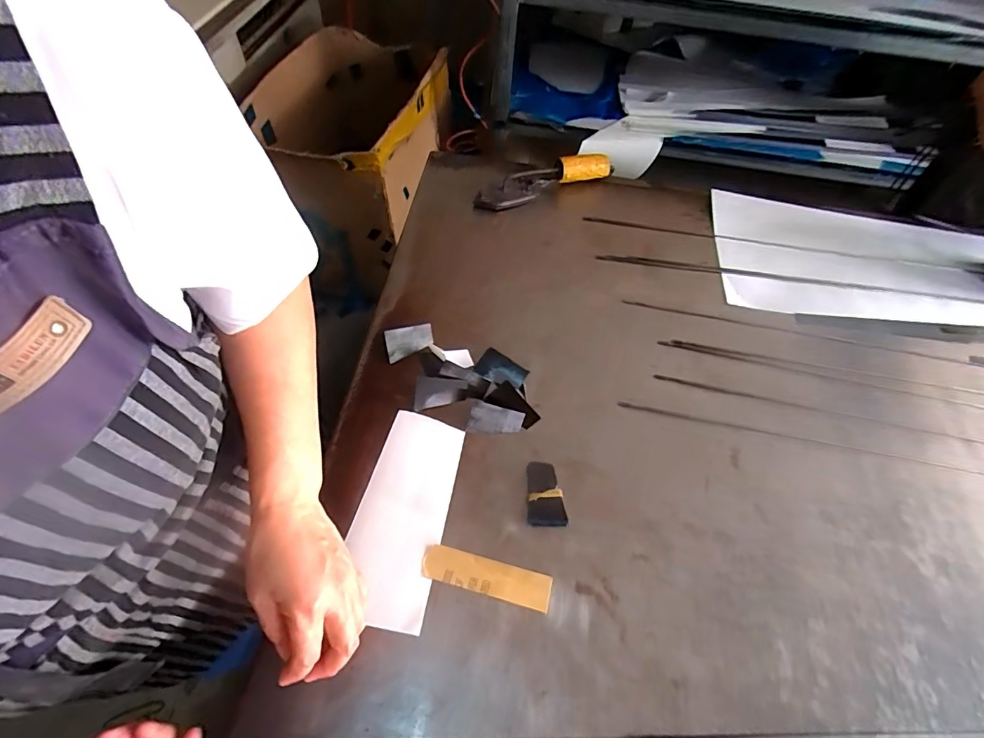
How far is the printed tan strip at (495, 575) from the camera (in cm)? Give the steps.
Edges: (423, 558), (551, 596)
Actual span: about 12.9 cm
Span in pixels = sqrt((551 - 423)^2 + (596 - 558)^2) = 134 px
Focal length: about 460 px
Depth = focal length * actual span / span in pixels = 460 * 12.9 / 134 = 44.3 cm
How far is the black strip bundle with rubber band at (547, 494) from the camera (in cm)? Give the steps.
Edges: (546, 462), (547, 526)
Actual span: about 6.9 cm
Span in pixels = sqrt((547 - 546)^2 + (526 - 462)^2) = 64 px
Depth = focal length * actual span / span in pixels = 460 * 6.9 / 64 = 49.6 cm
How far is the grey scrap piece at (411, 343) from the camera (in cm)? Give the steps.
Edges: (385, 347), (433, 339)
Actual span: about 6.1 cm
Span in pixels = sqrt((433 - 385)^2 + (347 - 339)^2) = 49 px
Depth = focal length * actual span / span in pixels = 460 * 6.1 / 49 = 57.3 cm
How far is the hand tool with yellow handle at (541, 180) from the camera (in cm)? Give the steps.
Edges: (473, 204), (609, 159)
Actual span: about 23.2 cm
Span in pixels = sqrt((609 - 473)^2 + (204 - 159)^2) = 143 px
Depth = focal length * actual span / span in pixels = 460 * 23.2 / 143 = 74.6 cm
